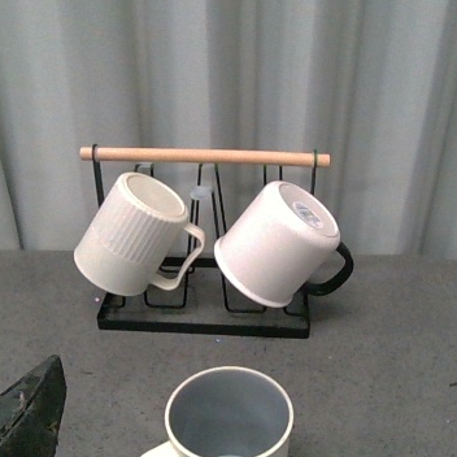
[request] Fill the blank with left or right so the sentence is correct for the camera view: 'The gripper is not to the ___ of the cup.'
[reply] Right.
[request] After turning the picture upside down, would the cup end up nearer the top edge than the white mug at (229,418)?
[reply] No.
